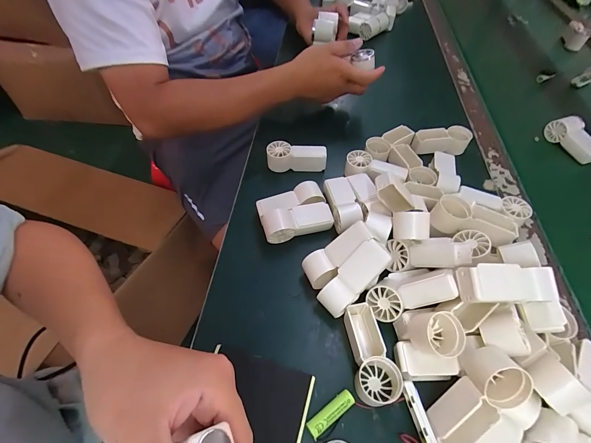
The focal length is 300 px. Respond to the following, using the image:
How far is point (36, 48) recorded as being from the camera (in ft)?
3.770

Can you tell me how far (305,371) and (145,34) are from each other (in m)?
0.519

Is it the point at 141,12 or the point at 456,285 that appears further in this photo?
the point at 141,12

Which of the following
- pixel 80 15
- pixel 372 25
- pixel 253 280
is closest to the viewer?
pixel 253 280

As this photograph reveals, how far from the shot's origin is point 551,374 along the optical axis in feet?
0.876

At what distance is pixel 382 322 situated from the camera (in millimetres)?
330

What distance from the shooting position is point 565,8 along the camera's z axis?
3.586 ft

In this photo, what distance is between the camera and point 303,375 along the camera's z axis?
0.312m

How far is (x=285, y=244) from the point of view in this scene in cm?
40.9

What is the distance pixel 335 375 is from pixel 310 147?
31.9 centimetres

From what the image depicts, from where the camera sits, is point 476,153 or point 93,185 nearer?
point 476,153

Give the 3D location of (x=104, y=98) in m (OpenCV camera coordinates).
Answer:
(-0.755, -0.486, 1.201)

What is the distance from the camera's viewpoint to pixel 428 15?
3.729 feet

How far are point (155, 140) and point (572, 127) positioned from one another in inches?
33.06

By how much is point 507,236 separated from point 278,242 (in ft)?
0.894

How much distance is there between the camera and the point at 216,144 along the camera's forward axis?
66.4 centimetres

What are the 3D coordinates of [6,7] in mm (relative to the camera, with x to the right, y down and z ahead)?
(-875, -648, 919)

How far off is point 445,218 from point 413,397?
0.205 meters

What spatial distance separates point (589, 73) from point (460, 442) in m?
0.897

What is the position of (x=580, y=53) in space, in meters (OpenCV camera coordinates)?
(0.789, -0.466, 0.843)

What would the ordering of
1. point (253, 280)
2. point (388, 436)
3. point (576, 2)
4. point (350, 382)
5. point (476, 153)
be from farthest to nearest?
point (576, 2)
point (476, 153)
point (253, 280)
point (350, 382)
point (388, 436)

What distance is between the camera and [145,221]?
2.776 feet

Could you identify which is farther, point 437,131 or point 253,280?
point 437,131
